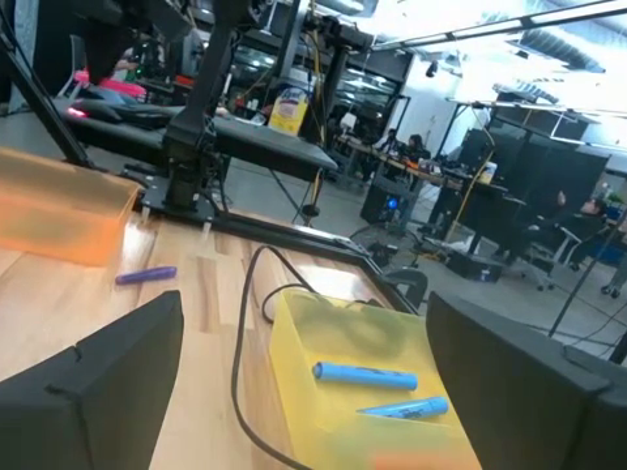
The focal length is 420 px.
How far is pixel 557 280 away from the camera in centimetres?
519.3

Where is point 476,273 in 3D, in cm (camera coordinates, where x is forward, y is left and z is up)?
(465.5, -169.6, -40.8)

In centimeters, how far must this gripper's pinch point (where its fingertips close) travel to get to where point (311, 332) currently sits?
37.4

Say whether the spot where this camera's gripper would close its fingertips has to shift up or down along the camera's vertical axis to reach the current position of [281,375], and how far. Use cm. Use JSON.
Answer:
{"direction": "down", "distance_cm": 11.4}

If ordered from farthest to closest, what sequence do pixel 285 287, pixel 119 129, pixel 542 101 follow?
pixel 542 101 → pixel 119 129 → pixel 285 287

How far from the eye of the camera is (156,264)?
21.51 inches

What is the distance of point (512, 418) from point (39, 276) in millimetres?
474

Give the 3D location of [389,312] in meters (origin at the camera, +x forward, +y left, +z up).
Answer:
(0.505, -0.087, -0.091)

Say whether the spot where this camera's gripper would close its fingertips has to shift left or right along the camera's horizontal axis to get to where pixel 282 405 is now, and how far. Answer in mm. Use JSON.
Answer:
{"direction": "left", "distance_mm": 27}

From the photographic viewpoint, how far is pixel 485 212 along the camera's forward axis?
4.877m

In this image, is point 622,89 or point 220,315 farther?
point 622,89

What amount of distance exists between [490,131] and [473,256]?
1.458m

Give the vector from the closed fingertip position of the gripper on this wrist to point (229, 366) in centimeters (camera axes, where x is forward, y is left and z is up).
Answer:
(29.3, 8.1, -10.8)

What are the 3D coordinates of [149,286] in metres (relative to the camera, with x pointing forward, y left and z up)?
(0.486, 0.196, -0.062)

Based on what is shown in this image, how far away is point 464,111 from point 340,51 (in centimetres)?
442.6

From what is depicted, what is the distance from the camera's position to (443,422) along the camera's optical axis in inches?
17.66

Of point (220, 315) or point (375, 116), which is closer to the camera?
point (220, 315)

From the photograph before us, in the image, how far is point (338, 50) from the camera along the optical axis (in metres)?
1.324

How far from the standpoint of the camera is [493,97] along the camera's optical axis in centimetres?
528.0

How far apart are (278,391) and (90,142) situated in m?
0.862

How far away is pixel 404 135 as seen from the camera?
216.32 inches

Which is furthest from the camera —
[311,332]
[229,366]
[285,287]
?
[285,287]

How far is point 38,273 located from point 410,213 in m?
4.703

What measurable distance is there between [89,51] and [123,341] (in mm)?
523

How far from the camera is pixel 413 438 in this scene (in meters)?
0.324

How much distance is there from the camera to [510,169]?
4.851 meters

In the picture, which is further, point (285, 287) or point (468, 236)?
point (468, 236)
